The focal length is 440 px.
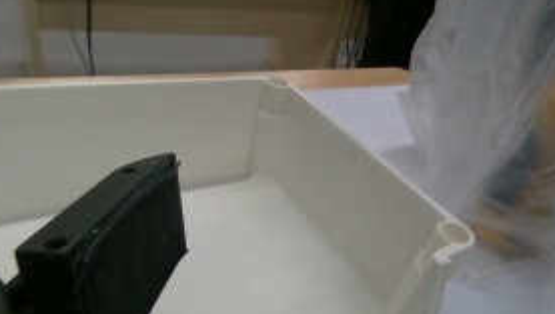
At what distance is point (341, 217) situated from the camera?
0.932 feet

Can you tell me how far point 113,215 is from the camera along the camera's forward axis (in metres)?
0.077

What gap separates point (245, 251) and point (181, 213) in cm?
18.5

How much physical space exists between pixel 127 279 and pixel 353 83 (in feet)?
1.855

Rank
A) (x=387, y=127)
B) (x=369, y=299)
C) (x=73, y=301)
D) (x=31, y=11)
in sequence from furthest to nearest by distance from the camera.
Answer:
1. (x=31, y=11)
2. (x=387, y=127)
3. (x=369, y=299)
4. (x=73, y=301)

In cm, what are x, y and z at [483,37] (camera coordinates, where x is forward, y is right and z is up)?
(21.5, 10.7, 6.3)

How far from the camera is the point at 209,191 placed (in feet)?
1.077

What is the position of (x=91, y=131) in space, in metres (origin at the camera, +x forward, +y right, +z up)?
(0.272, -0.109, 0.015)

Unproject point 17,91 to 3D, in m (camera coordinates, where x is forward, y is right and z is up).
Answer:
(0.244, -0.135, 0.034)

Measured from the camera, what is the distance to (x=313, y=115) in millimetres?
299

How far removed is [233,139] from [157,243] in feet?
0.782

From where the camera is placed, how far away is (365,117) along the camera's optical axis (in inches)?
19.16

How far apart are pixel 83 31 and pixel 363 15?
109.5 cm

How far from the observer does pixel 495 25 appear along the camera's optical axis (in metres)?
0.206

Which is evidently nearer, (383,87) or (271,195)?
(271,195)

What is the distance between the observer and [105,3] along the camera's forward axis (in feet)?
4.672

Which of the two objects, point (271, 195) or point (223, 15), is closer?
point (271, 195)

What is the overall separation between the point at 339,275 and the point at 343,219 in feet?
0.119

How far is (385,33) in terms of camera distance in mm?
1542

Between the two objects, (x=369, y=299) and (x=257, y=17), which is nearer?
(x=369, y=299)

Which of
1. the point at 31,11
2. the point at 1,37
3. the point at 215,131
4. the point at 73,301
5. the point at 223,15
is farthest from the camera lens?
the point at 1,37

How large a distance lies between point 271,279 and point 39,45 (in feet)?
4.770

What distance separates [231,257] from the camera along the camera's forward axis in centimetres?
27.6
